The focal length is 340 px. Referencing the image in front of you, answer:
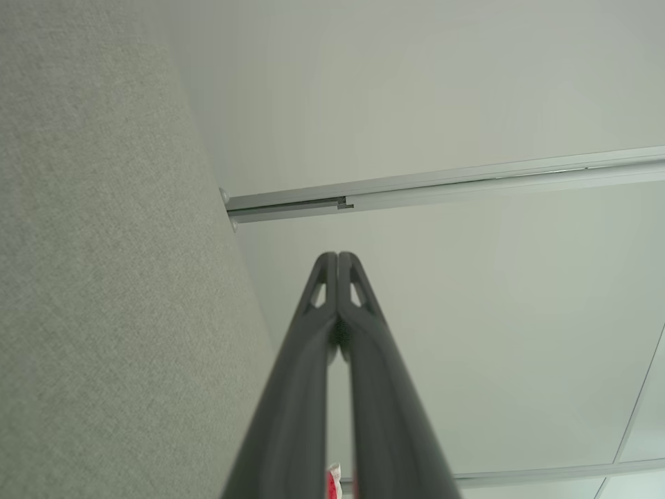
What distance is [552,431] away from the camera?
97.2 cm

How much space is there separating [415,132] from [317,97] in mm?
196

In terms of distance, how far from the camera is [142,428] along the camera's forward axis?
0.717ft

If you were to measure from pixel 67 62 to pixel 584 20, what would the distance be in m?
0.722

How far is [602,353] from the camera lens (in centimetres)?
83.4

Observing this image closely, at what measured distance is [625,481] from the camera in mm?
1050

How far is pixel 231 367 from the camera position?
1.110 feet

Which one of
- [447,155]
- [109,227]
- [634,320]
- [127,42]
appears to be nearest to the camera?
[109,227]

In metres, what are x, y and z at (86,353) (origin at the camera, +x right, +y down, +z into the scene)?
(-0.132, 0.056, 0.186)

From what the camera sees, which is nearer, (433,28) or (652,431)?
(433,28)

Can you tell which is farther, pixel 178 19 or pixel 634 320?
pixel 634 320

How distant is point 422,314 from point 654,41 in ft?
2.257

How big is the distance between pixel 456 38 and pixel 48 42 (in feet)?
1.926

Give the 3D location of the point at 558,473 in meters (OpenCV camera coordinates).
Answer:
(0.724, 0.720, 1.055)

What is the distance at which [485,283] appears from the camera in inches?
30.68

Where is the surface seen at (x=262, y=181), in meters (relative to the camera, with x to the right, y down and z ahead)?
(-0.146, -0.142, 0.717)

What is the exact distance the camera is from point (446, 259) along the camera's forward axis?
2.498ft

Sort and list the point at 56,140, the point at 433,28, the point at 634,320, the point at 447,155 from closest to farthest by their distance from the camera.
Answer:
1. the point at 56,140
2. the point at 433,28
3. the point at 447,155
4. the point at 634,320

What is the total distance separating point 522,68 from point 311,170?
0.428 m

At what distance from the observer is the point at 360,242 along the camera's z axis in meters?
0.764

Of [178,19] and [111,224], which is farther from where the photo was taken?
[178,19]

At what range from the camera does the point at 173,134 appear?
11.45 inches

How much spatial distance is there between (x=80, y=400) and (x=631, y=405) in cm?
125.7
